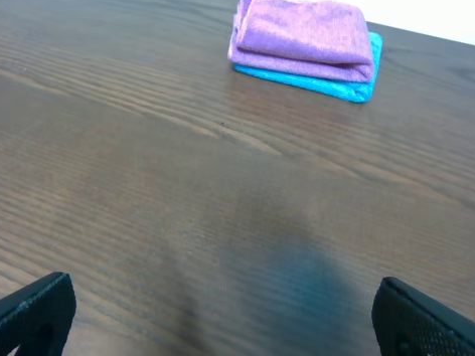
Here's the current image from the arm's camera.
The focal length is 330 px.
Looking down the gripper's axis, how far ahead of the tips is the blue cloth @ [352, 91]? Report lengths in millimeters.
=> 287 mm
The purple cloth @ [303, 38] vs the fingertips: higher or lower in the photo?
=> higher
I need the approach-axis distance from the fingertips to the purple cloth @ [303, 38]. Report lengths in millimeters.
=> 293 mm
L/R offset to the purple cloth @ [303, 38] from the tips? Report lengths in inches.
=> 3.3 in to the right
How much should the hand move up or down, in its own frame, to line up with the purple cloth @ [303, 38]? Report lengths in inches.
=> 2.0 in up
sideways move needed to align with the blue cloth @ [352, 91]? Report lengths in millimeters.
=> 142 mm to the right
